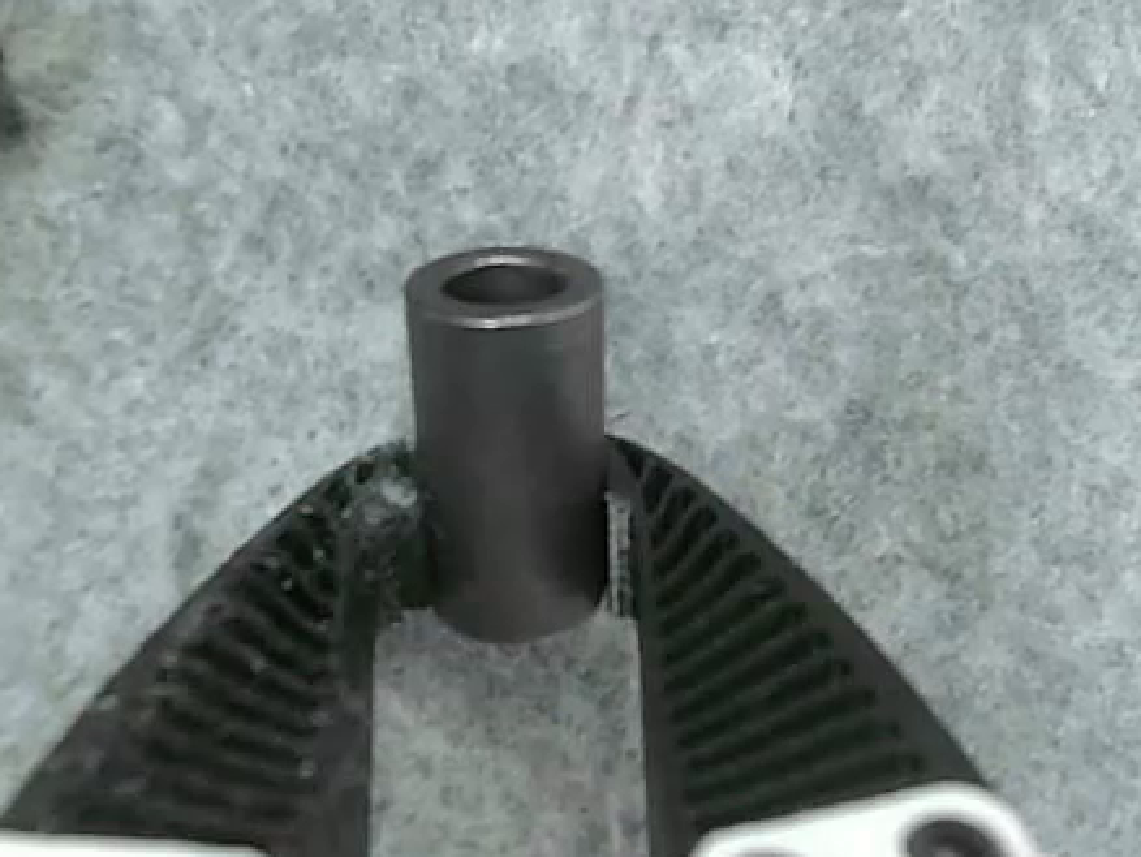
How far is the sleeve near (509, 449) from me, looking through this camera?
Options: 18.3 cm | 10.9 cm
10.9 cm
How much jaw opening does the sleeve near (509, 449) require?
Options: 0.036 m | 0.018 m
0.018 m
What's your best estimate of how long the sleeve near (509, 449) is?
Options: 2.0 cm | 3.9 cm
3.9 cm
